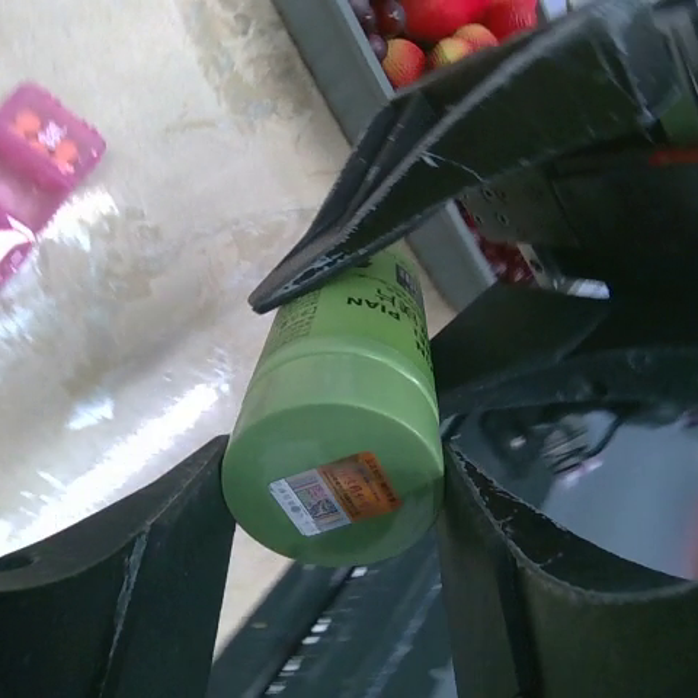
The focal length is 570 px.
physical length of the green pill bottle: 0.071 m
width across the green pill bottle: 0.045 m
